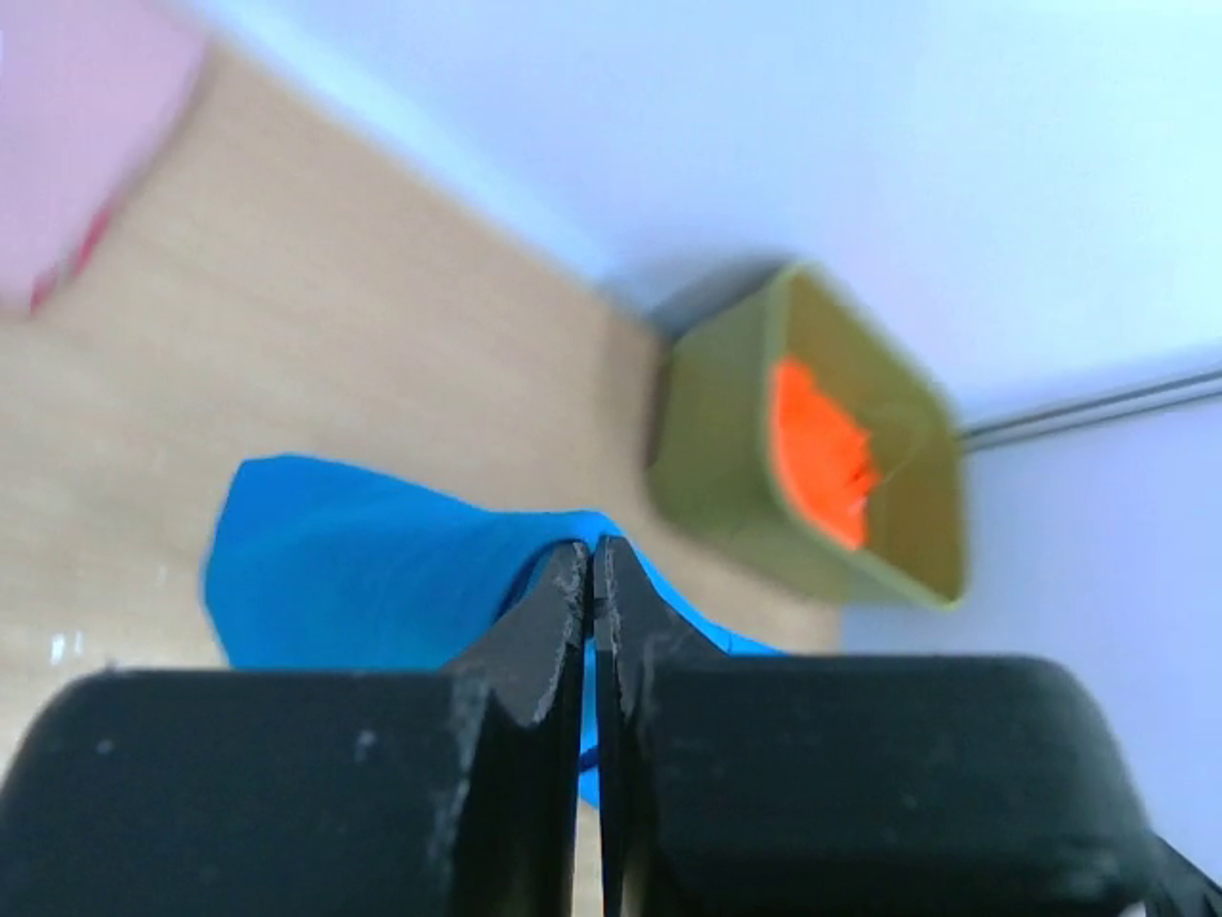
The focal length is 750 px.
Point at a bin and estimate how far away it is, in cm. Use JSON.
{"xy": [715, 476], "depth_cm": 66.5}
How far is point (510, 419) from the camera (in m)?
0.643
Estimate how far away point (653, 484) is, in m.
0.733
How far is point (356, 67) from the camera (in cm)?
59.3
